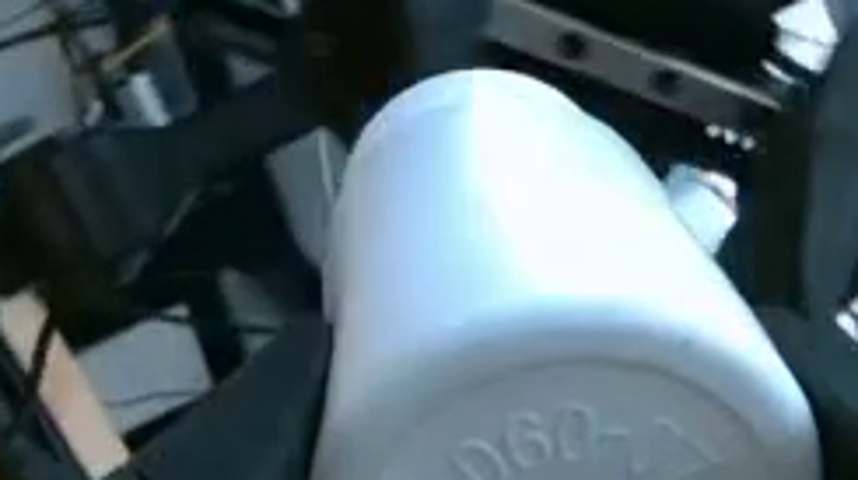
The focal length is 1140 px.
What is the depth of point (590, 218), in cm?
9.7
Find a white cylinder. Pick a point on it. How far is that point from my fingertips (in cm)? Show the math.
Where the fingertips would meet: pixel (531, 349), depth ≈ 11.0 cm
White cylinder: pixel (569, 450), depth ≈ 8.4 cm
Ahead = object depth − fingertip depth = 8.4 − 11.0 = -2.6 cm
Right of the fingertips ≈ 0.0 cm
Down from the fingertips ≈ 0.3 cm
Straight-line distance = √(ahead² + right² + down²) = √((-2.6)² + 0.0² + 0.3²) = 2.6 cm
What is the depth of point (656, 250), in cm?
9.4
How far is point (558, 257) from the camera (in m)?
0.089
